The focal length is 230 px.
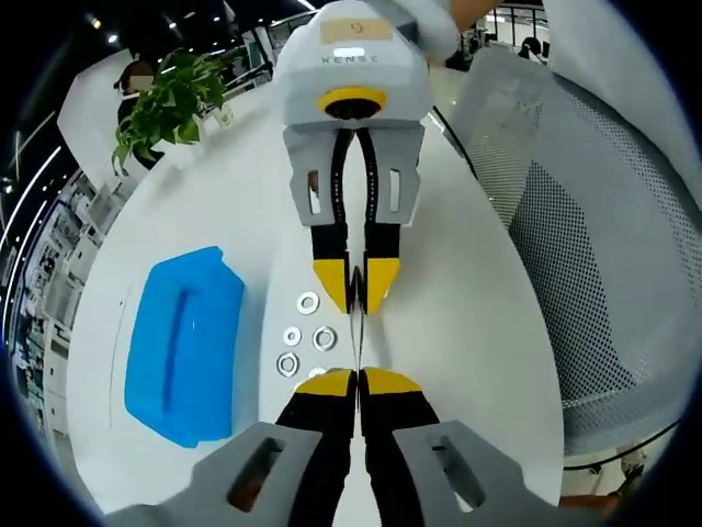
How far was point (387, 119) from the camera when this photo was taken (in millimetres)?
105

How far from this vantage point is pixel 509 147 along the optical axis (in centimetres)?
21.8

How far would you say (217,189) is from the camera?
0.343 metres

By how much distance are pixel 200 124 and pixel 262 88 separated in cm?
93.7

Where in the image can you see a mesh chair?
[570, 240]

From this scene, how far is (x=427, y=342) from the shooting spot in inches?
5.97

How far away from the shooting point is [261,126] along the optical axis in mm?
485

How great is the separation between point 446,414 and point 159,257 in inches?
17.15

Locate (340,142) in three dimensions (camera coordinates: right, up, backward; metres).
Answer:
(-0.009, 0.072, -0.124)

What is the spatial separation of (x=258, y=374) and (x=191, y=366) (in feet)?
0.279

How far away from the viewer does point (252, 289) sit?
20.8 cm

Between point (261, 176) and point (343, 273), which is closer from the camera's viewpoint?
point (343, 273)

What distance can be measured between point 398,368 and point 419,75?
16.5cm

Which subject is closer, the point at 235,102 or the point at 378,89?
the point at 378,89

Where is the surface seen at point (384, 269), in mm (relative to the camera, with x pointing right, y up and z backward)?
(18, -4, -148)

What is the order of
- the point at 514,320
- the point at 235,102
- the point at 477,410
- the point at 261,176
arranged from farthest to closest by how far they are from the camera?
the point at 235,102
the point at 261,176
the point at 514,320
the point at 477,410

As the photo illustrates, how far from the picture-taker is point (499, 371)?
126mm

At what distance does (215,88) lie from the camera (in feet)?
1.257
